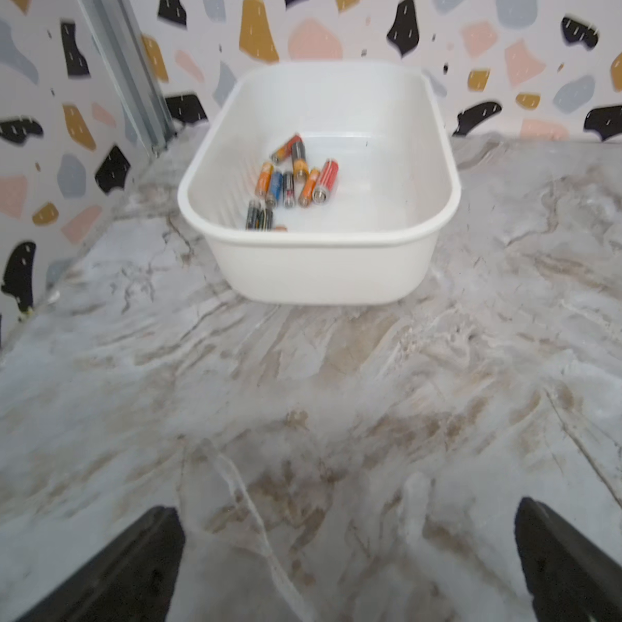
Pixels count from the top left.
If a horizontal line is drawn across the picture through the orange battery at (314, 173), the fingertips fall below it.
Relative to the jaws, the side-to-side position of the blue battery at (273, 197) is 0.064 m to the left.
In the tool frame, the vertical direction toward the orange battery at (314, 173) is up.
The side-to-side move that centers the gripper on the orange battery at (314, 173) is 0.030 m to the left.
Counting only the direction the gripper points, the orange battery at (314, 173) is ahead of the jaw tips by 0.271 m.
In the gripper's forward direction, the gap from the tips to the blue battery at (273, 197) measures 0.247 m.
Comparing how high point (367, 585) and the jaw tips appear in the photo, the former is lower.
